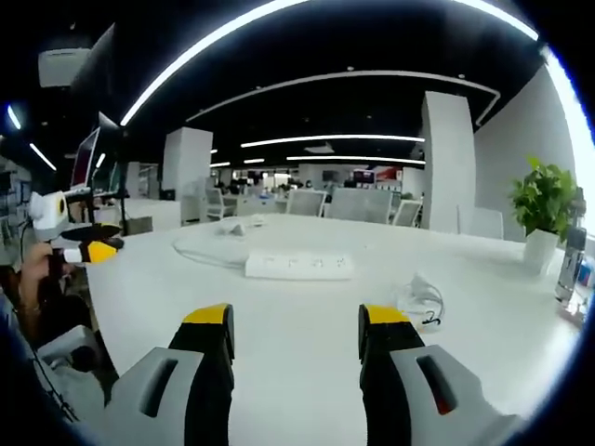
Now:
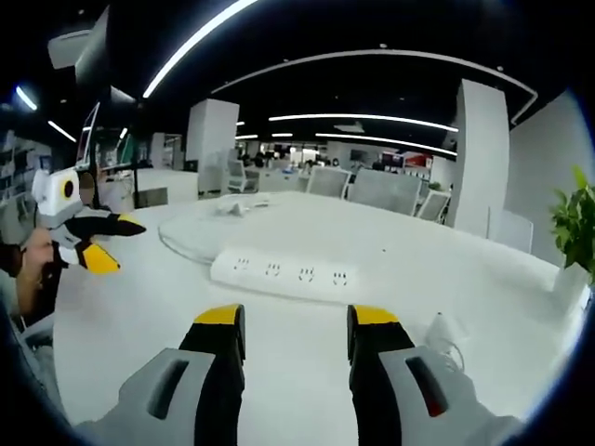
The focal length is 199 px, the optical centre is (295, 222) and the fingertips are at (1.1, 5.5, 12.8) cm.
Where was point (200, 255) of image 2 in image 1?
[226, 261]
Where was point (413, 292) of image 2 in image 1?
[397, 271]
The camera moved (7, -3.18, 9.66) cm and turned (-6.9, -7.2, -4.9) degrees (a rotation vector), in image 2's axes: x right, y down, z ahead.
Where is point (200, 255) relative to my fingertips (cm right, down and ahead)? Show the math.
Same point in image 1: (226, 261)
Lens distortion: too large to triangulate
Estimated depth ~ 32.5 cm
Right of the camera ~ -17.1 cm
Down from the camera ~ 5.8 cm
Offset = (right, down, depth) - fingertips = (-17.1, 5.8, 32.5) - (1.1, 5.5, 12.8) = (-18.2, 0.3, 19.7) cm
Would closing now pinch that exact spot? no
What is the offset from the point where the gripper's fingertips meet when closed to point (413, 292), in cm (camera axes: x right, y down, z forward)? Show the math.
Same point in image 1: (397, 271)
Lens distortion: too large to triangulate
Estimated depth ~ 27.4 cm
Right of the camera ~ 19.7 cm
Down from the camera ~ 11.6 cm
Offset = (right, down, depth) - fingertips = (19.7, 11.6, 27.4) - (1.1, 5.5, 12.8) = (18.6, 6.1, 14.6) cm
Would closing now pinch that exact spot? no
